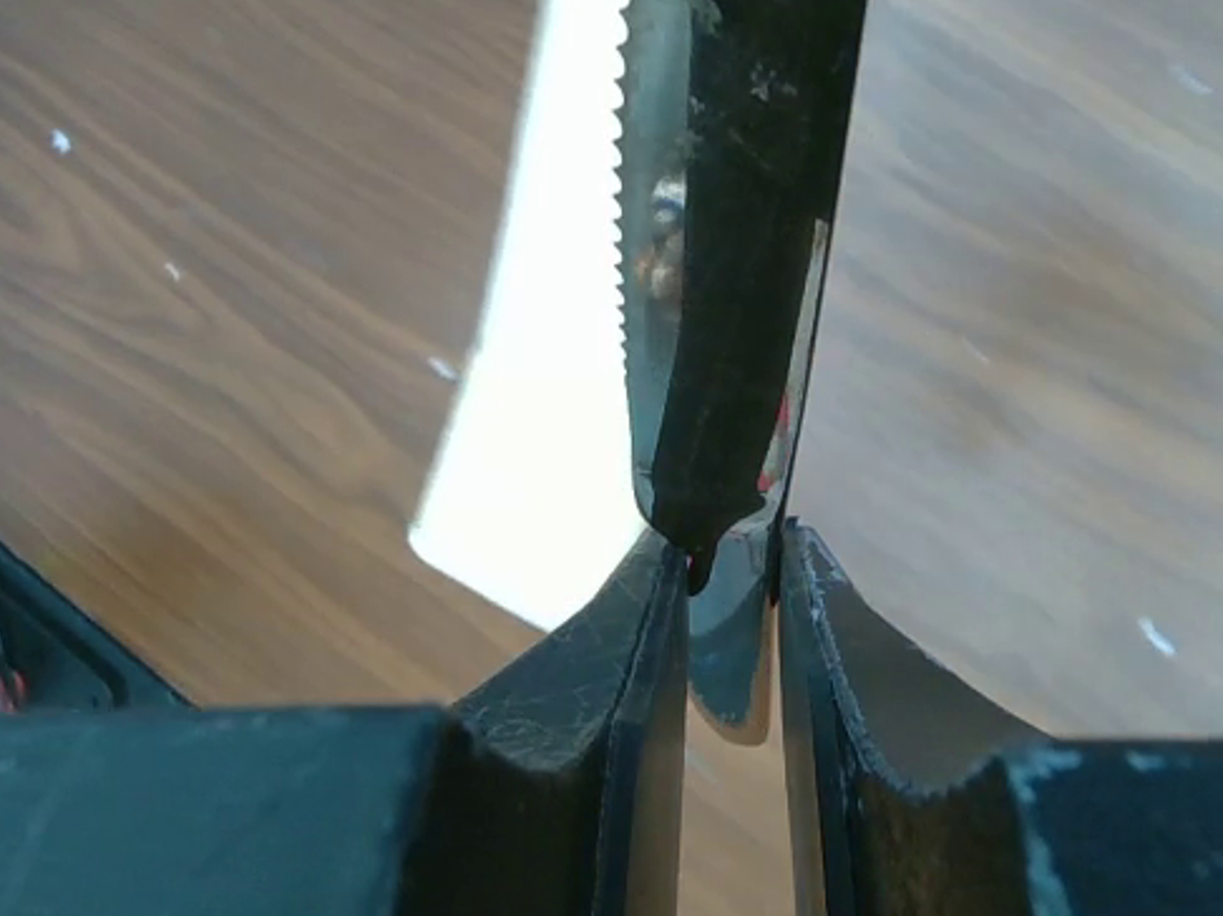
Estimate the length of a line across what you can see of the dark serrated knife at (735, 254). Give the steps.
Physical size ≈ 1.9 cm
Opposite edges: (621, 238), (821, 267)
Apparent size = √((821 − 621)² + (267 − 238)²) = 202 px
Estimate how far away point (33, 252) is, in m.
0.470
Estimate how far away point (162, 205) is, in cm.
43.3
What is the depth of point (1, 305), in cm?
48.5
